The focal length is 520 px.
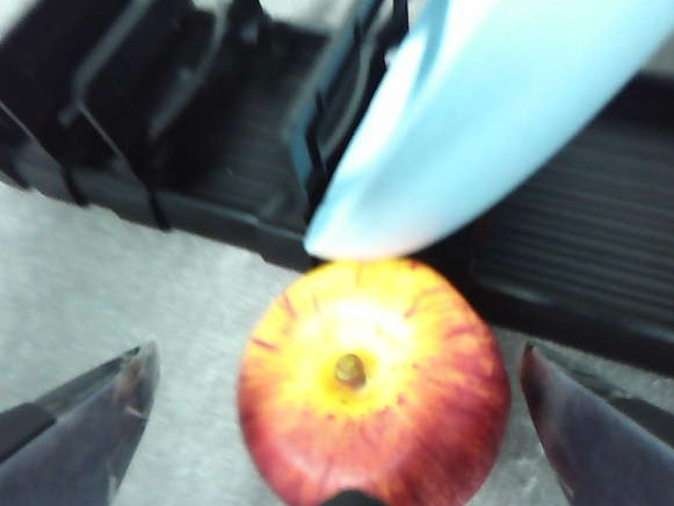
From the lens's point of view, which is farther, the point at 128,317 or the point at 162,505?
the point at 128,317

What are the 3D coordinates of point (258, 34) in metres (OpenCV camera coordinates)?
(-0.037, -0.103, 0.247)

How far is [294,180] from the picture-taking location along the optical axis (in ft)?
0.507

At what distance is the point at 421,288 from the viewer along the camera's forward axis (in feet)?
0.404

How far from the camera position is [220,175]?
220 mm

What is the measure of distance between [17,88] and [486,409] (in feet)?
0.630

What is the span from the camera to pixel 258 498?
16.8cm

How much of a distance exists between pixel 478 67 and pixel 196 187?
0.161m

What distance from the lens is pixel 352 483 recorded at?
0.356 feet

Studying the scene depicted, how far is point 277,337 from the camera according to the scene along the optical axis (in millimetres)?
127

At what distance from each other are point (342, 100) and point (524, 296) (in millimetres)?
85

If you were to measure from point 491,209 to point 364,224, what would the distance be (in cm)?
10.6

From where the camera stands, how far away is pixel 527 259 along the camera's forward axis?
0.603 ft

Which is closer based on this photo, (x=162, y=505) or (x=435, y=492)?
(x=435, y=492)

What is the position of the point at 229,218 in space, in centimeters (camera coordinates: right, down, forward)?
(-4.0, -1.3, 19.5)

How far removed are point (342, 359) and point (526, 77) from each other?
0.237 ft

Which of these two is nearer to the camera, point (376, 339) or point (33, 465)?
point (33, 465)

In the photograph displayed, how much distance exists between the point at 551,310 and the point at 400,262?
0.206 feet

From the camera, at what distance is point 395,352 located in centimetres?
11.8

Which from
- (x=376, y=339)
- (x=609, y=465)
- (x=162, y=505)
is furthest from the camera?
(x=162, y=505)

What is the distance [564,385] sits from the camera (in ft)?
0.368

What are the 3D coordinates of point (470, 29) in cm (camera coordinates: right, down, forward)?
(1.7, -2.8, 6.5)

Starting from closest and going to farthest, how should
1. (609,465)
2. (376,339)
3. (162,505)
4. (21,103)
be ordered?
(609,465), (376,339), (162,505), (21,103)
